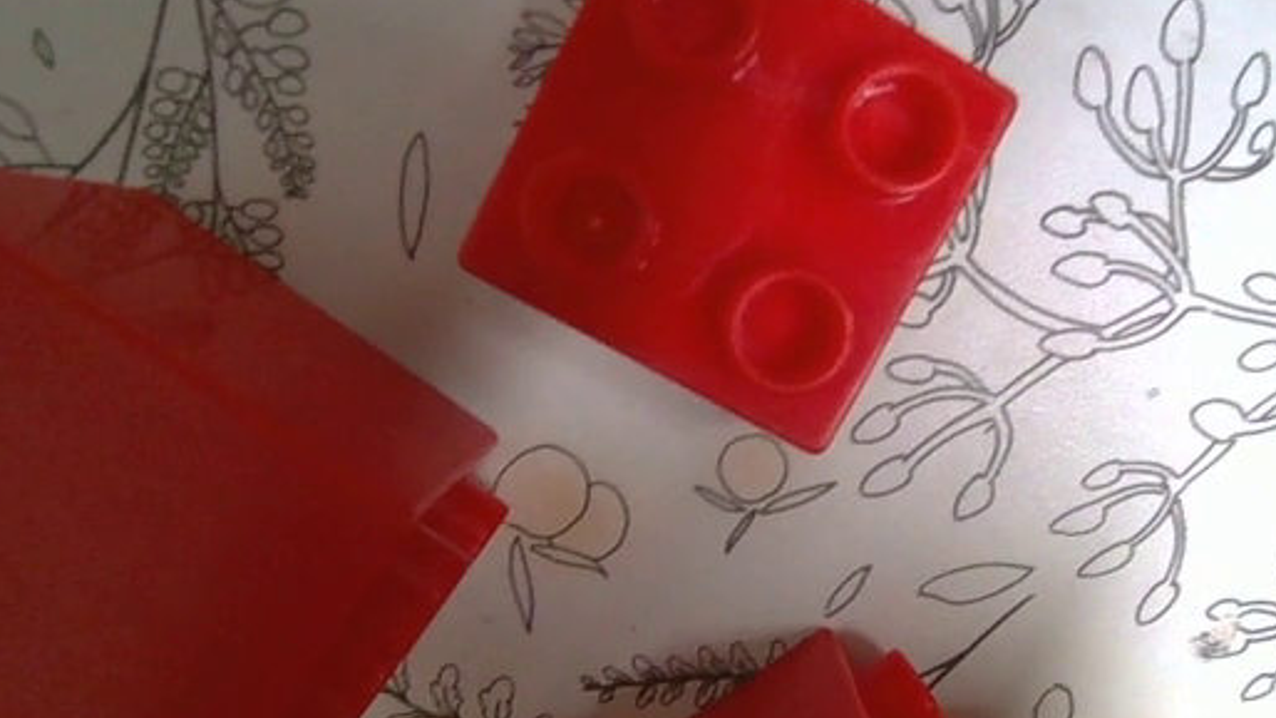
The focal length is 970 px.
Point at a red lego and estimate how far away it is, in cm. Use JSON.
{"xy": [745, 157], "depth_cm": 7.3}
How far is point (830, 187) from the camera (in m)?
0.074
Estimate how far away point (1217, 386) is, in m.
0.097
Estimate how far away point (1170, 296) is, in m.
0.095
